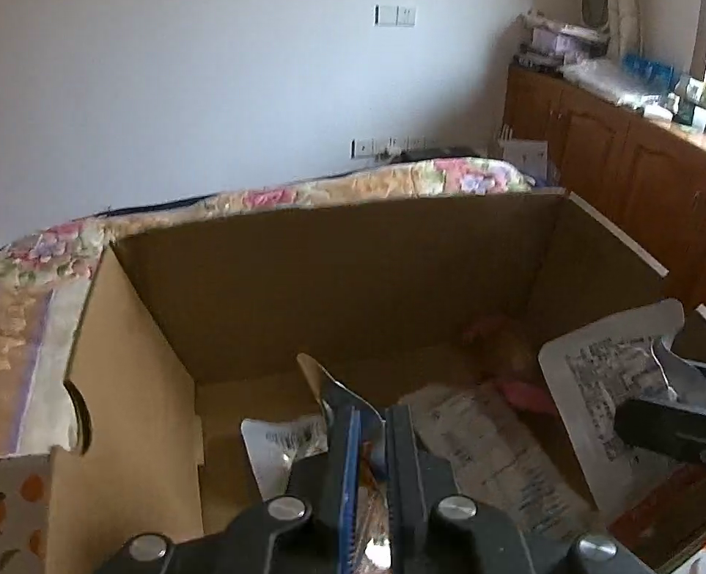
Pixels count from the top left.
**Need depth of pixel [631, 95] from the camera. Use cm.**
around 130.7 cm

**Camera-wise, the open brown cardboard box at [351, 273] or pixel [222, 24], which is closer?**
the open brown cardboard box at [351, 273]

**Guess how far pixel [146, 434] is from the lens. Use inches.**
around 7.8 in

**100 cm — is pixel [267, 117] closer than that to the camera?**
no

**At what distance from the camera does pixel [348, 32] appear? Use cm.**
around 162.6 cm

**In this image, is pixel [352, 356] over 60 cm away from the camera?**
no

